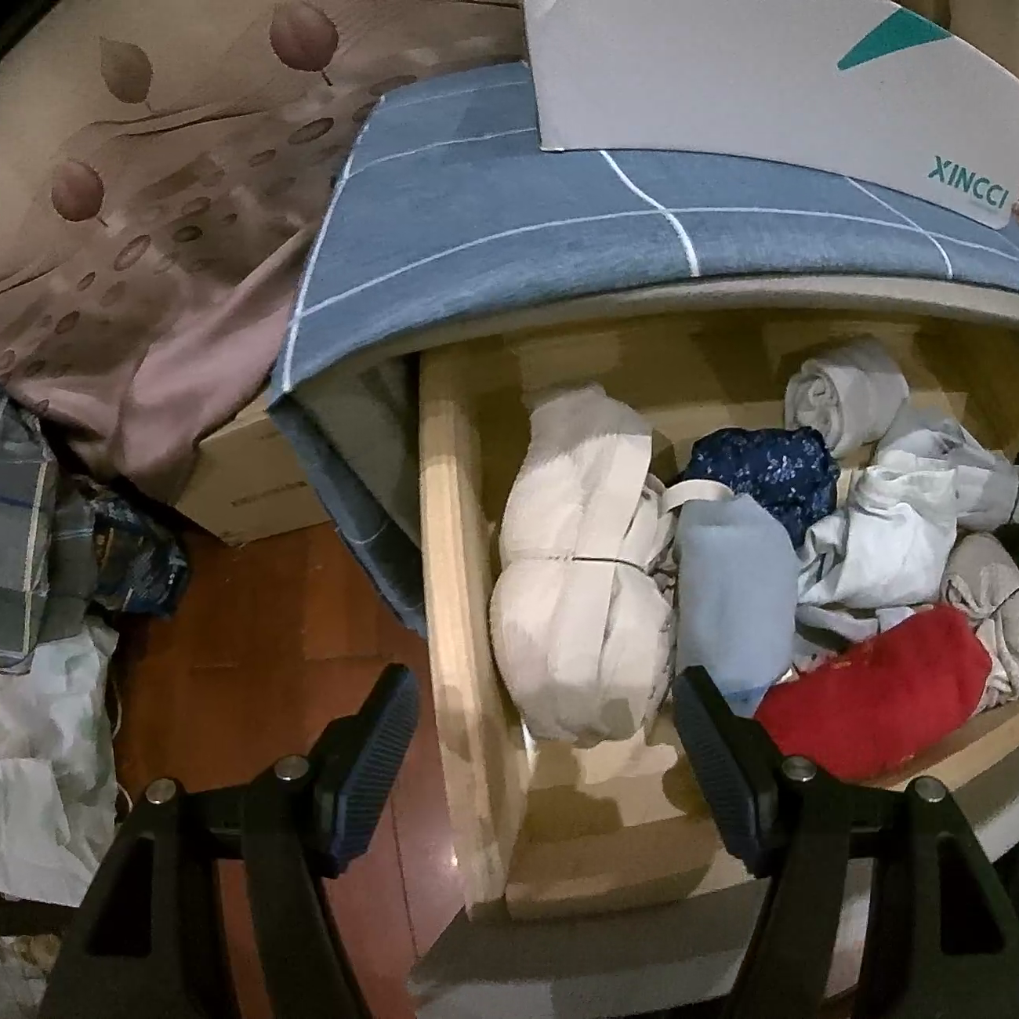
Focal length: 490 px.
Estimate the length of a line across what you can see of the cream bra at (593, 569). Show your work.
Real size ≈ 13.4 cm
Edge pixels: (545, 740), (638, 413)
Size in pixels = √((638 - 545)² + (740 - 413)²) = 340 px
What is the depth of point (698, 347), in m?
0.291
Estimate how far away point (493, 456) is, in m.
0.269
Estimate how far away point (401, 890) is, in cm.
45.2
